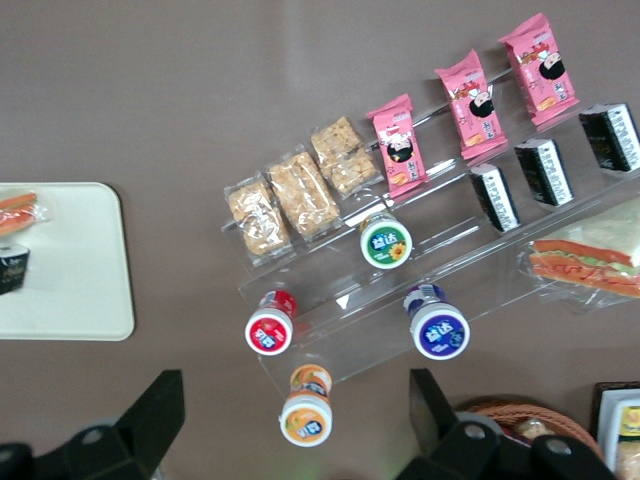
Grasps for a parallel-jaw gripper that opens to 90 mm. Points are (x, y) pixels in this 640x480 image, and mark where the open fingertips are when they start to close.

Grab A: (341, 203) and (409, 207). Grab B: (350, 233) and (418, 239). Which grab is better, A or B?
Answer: B

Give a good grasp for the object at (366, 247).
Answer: [[354, 252], [413, 225]]

